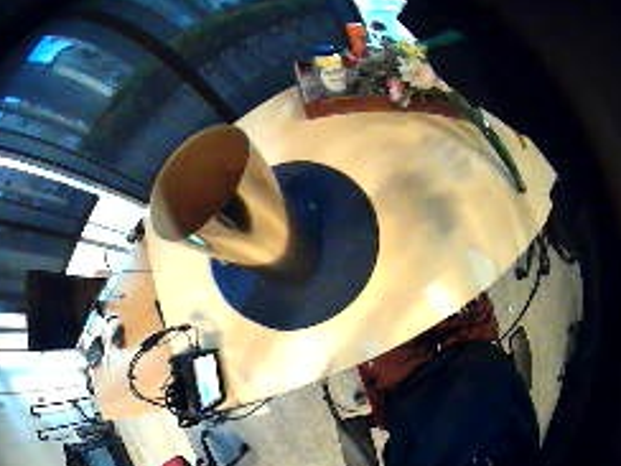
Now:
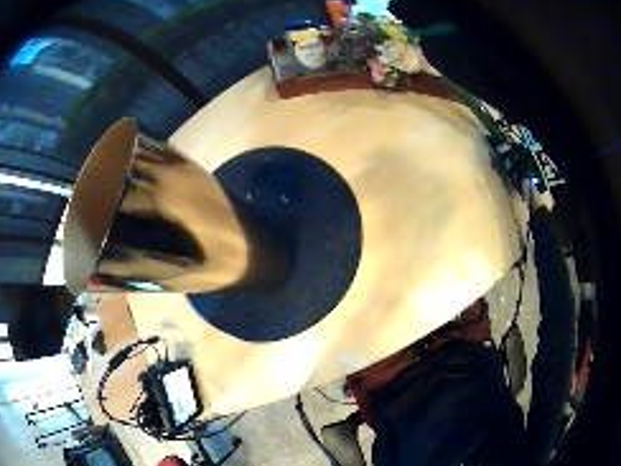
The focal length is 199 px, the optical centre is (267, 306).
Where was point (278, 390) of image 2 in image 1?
[299, 378]
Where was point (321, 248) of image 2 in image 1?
[344, 248]
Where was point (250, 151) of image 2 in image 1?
[280, 164]
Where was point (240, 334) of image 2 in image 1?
[267, 323]
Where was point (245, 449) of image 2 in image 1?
[252, 456]
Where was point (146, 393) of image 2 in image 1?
[174, 375]
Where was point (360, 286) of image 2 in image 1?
[377, 281]
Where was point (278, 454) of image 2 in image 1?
[285, 463]
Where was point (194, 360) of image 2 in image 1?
[221, 349]
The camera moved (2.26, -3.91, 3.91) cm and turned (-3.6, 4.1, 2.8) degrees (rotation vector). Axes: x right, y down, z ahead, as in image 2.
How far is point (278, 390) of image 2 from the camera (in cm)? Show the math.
Match in image 1: (299, 378)
Lens distortion: small
Without the rotation = (299, 378) rotated by (3.6, -4.1, -2.8) degrees = (287, 362)
Parallax in y = 362 − 390 = -28 px
Pixels from centre = 362 − 306 = 56 px
Depth = (focal length × move down − pixels from centre × move ahead) ÷ parallax = (199 × (-3.91) − 56 × 3.91) ÷ (-28) = (-778.09 − 218.96) ÷ (-28) = -997.05 ÷ (-28) = 35.6 cm
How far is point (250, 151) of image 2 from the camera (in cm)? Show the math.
Match in image 1: (280, 164)
Lens distortion: too large to triangulate
Depth by eye ≈ 30.7 cm
